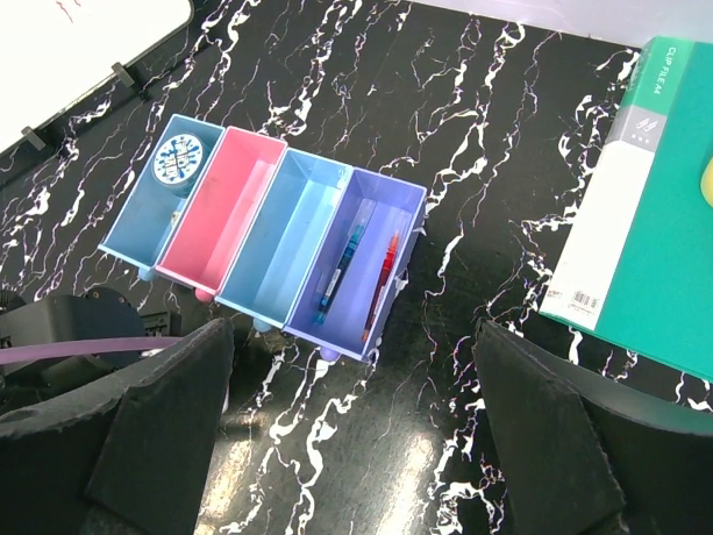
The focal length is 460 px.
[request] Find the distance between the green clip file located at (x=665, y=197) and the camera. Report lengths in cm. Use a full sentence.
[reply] The green clip file located at (x=665, y=197) has a depth from the camera of 43.6 cm.
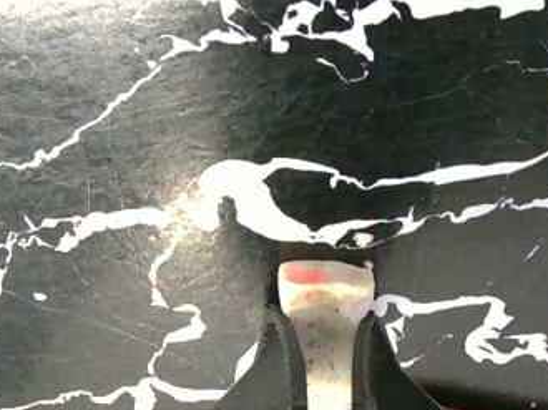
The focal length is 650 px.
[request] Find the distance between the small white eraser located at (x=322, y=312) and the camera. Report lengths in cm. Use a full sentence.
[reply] The small white eraser located at (x=322, y=312) has a depth from the camera of 13.8 cm.
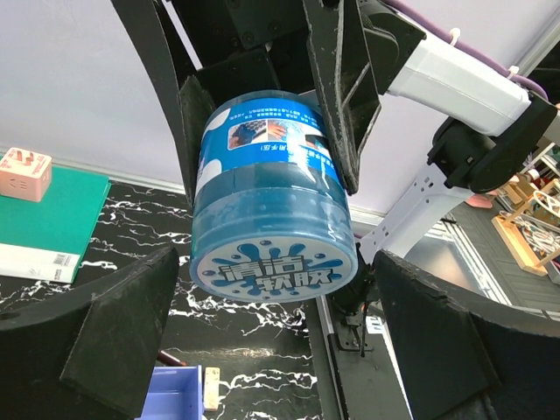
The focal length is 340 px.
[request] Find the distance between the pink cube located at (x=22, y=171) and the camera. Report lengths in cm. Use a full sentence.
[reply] The pink cube located at (x=22, y=171) has a depth from the camera of 54.0 cm.
